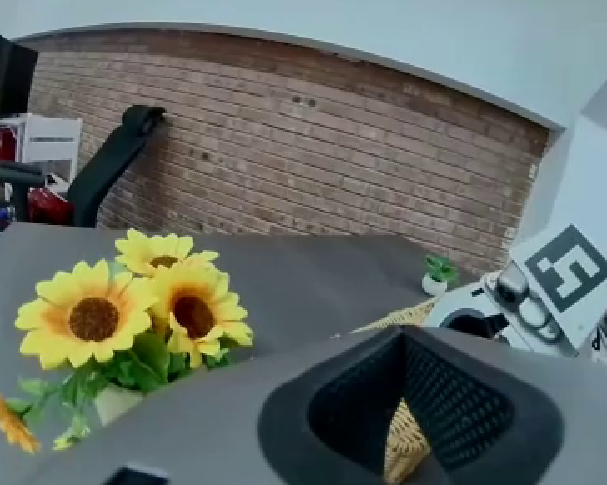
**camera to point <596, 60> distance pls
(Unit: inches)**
Around 13.2 in.

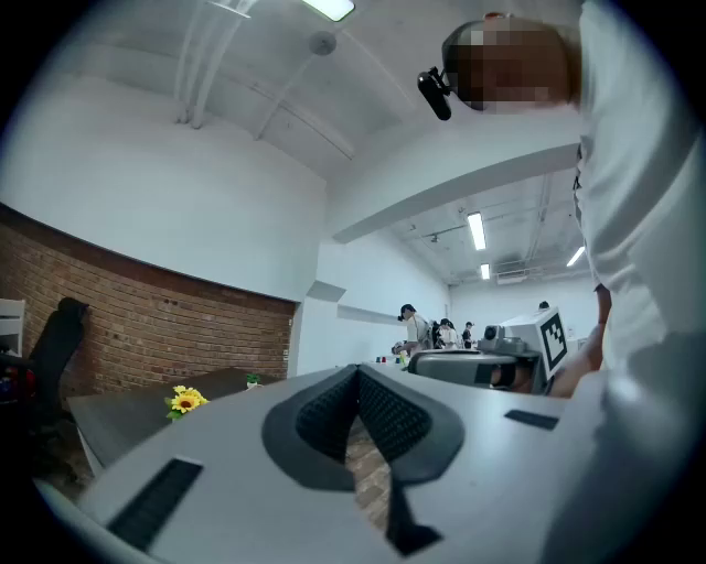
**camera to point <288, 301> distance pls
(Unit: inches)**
Around 62.9 in.

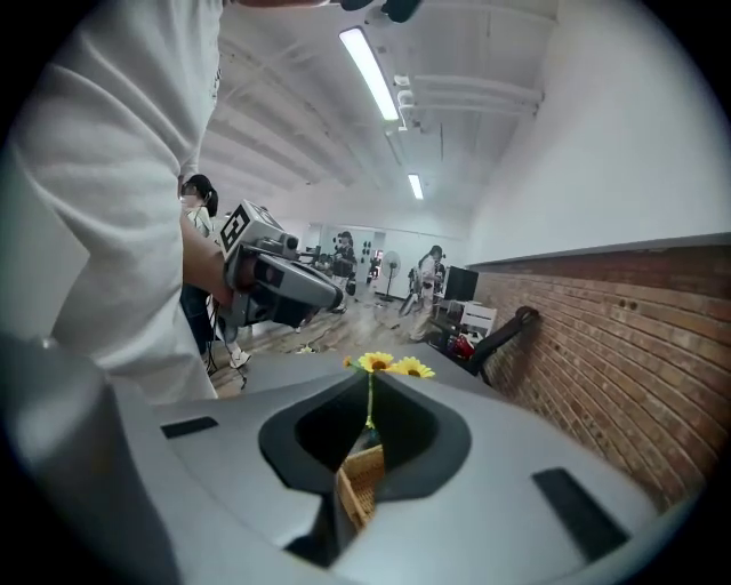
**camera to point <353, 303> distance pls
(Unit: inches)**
Around 161.9 in.

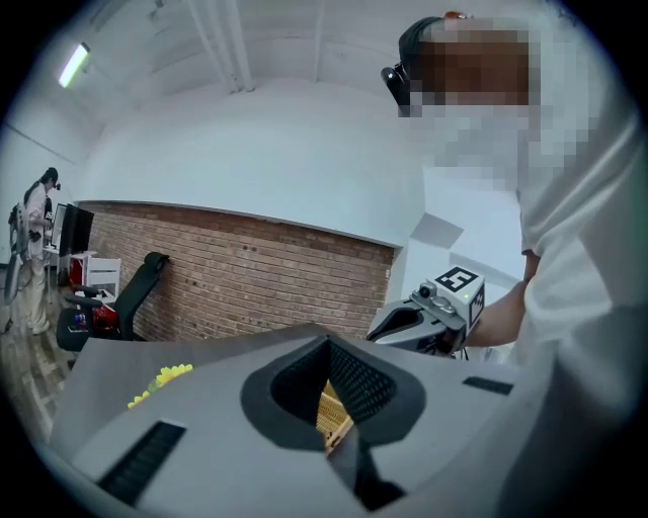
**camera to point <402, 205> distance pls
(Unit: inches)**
Around 40.7 in.

